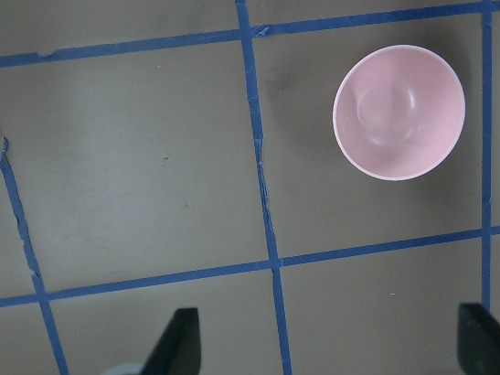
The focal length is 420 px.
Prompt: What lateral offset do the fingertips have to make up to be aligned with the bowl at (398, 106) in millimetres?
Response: 89 millimeters right.

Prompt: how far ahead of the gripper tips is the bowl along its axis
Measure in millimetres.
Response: Approximately 272 millimeters.

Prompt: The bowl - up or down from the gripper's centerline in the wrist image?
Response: Up.

